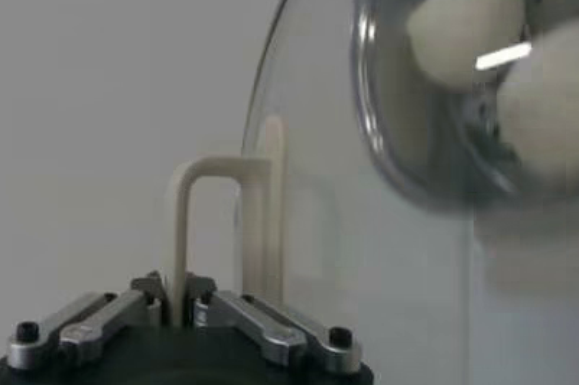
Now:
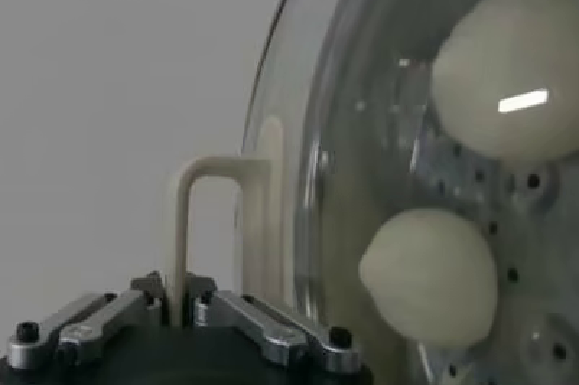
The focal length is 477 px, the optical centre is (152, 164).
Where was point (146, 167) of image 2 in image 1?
[209, 26]
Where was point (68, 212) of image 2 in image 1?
[139, 61]
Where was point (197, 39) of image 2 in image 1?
out of view
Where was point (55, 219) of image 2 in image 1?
[128, 66]
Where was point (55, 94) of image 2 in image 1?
out of view
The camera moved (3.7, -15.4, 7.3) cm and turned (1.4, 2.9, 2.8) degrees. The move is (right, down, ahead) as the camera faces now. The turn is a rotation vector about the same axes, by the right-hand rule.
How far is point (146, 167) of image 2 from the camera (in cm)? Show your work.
In image 1: (209, 26)
Lens distortion: small
Corrected for the turn = (209, 26) rotated by (-1.4, -2.9, -2.8) degrees = (178, 37)
Disparity in y = 37 - 167 = -130 px
Pixels from centre = 37 - 164 = -127 px
Depth = (focal length * move down - pixels from centre * move ahead) / disparity = (477 * (-15.4) - (-127) * 7.3) / (-130) = (-7345.8 - (-927.1)) / (-130) = -6418.7 / (-130) = 49.4 cm
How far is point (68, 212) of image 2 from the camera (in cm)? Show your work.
In image 1: (139, 61)
Lens distortion: small
Corrected for the turn = (139, 61) rotated by (-1.4, -2.9, -2.8) degrees = (110, 74)
Disparity in y = 74 - 212 = -138 px
Pixels from centre = 74 - 164 = -90 px
Depth = (focal length * move down - pixels from centre * move ahead) / disparity = (477 * (-15.4) - (-90) * 7.3) / (-138) = (-7345.8 - (-657)) / (-138) = -6688.8 / (-138) = 48.5 cm
